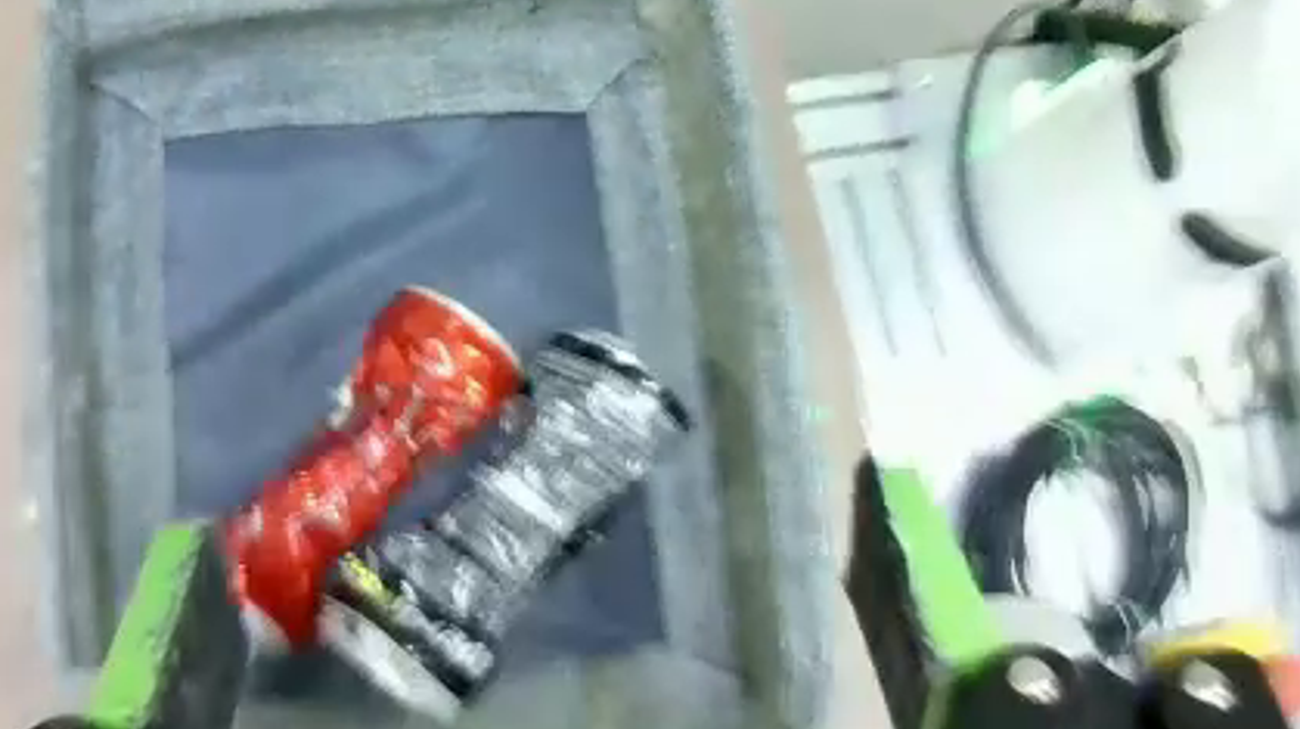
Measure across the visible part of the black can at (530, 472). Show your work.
Physical span ≈ 13.1 cm
Edge pixels: (367, 677), (629, 350)
Apparent span = √((629 − 367)² + (677 − 350)²) = 419 px
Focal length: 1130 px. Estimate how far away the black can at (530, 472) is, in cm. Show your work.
Distance = focal length × physical span ÷ apparent span = 1130 × 13.1 ÷ 419 = 35.3 cm
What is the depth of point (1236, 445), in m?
0.568
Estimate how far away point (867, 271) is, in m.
0.581
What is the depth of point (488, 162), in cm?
41.3
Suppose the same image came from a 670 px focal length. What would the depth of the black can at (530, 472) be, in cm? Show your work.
Distance = focal length × physical span ÷ apparent span = 670 × 13.1 ÷ 419 = 20.9 cm
